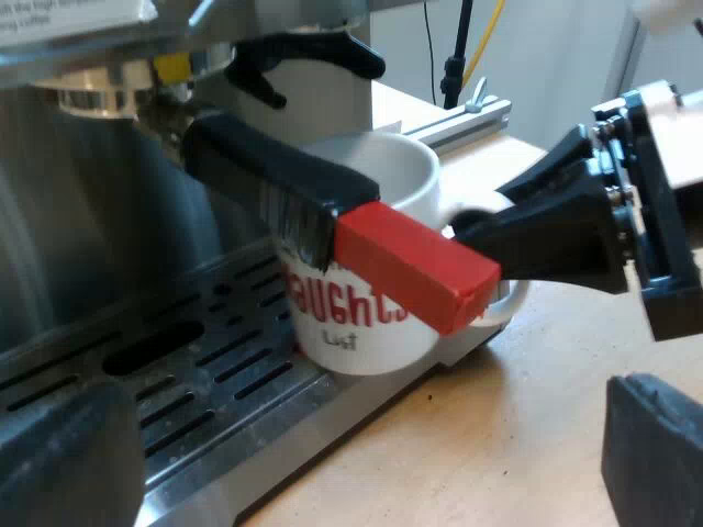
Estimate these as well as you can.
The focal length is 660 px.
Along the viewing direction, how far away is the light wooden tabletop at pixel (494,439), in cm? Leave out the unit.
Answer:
38.6
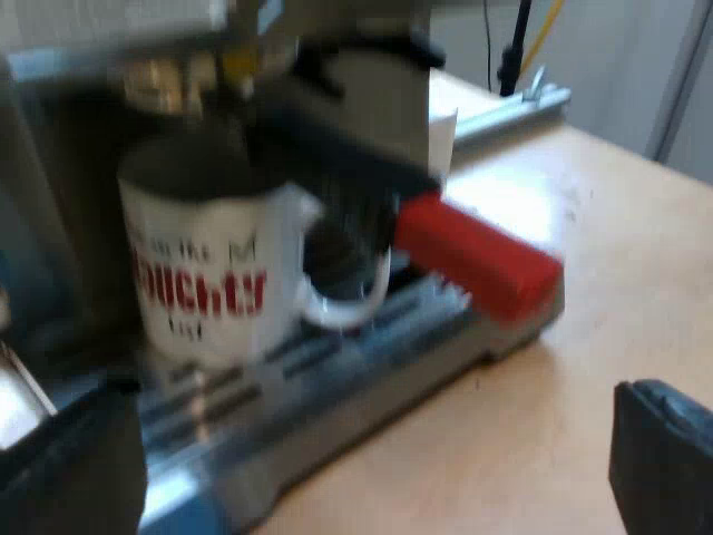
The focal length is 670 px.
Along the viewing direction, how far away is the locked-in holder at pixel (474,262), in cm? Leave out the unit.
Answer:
17.9
